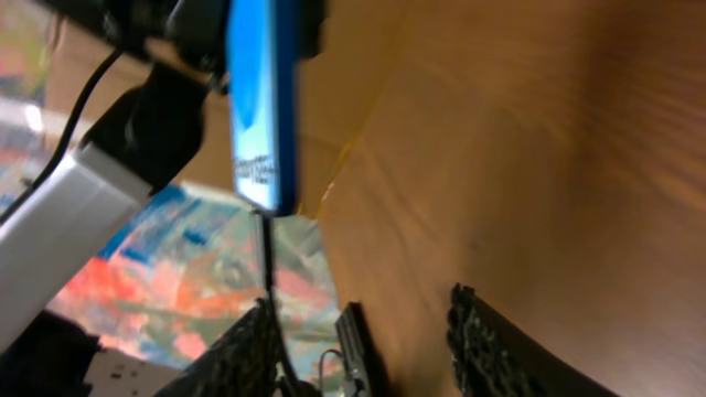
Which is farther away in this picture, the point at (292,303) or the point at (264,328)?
the point at (292,303)
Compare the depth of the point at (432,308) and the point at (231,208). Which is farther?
the point at (231,208)
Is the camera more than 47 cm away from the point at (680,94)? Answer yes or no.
no
